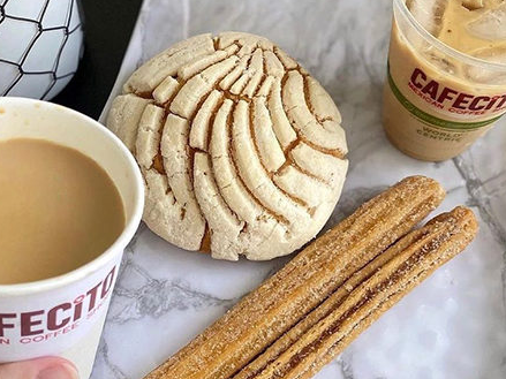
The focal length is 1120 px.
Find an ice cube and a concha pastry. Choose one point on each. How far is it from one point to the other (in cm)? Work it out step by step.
Ice cube: pixel (505, 20), depth: about 51.2 cm
Concha pastry: pixel (233, 145), depth: about 51.0 cm
Difference in the image plane: about 13.7 cm
Depth difference = 51.2 - 51.0 = 0.2 cm
Straight-line distance = sqrt(difference in the image plane^2 + depth difference^2) = sqrt(13.7^2 + 0.2^2) = 13.7 cm
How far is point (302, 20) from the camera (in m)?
0.61
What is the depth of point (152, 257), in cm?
52.8
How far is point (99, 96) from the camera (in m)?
0.59
